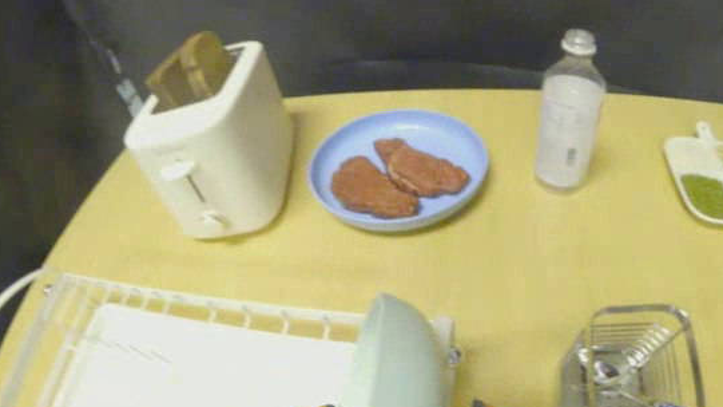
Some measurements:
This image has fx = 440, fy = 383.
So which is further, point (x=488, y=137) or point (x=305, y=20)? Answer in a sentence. In this photo, of point (x=488, y=137) and point (x=305, y=20), the more distant one is point (x=305, y=20).
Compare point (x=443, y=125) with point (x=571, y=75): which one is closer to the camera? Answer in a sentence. Measured from the camera, the closer of point (x=443, y=125) and point (x=571, y=75) is point (x=571, y=75).
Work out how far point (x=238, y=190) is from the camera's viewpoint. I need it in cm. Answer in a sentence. The depth at point (x=238, y=190) is 45.4 cm.
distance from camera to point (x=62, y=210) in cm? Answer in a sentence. The estimated depth of point (x=62, y=210) from the camera is 77.8 cm.
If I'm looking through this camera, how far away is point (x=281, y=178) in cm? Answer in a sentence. Along the camera's viewing axis, point (x=281, y=178) is 52.0 cm out.
